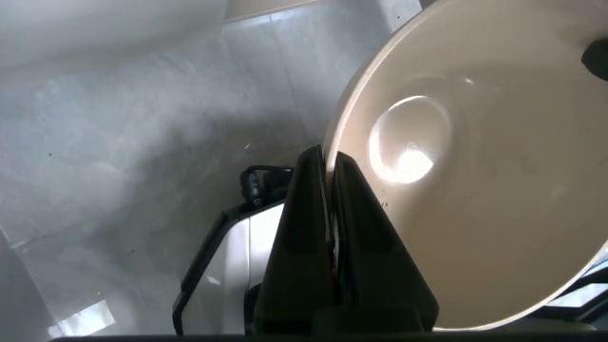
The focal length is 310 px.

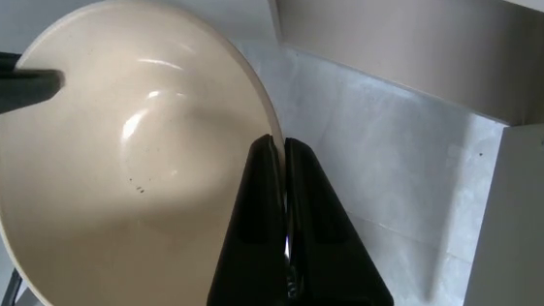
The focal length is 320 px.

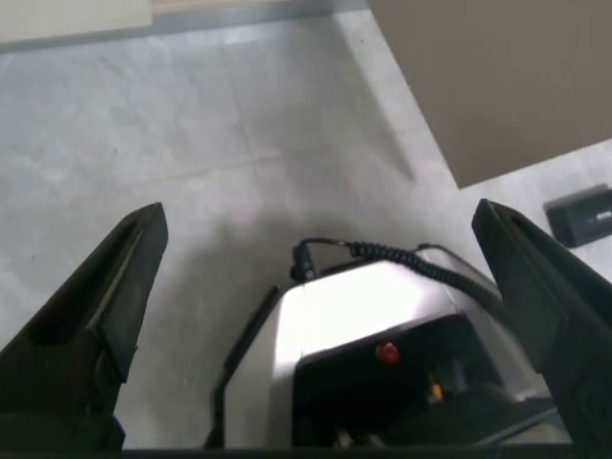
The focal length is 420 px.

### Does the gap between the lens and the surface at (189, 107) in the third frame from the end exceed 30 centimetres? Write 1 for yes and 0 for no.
1

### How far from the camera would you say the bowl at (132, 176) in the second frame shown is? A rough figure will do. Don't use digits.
eighteen centimetres

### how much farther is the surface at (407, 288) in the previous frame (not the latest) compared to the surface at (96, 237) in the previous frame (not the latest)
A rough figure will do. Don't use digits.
forty-eight centimetres

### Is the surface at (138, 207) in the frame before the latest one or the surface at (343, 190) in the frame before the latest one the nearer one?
the surface at (138, 207) in the frame before the latest one

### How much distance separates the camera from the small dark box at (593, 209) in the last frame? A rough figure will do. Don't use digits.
ninety-four centimetres

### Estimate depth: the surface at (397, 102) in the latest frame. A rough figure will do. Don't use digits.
eighty-nine centimetres

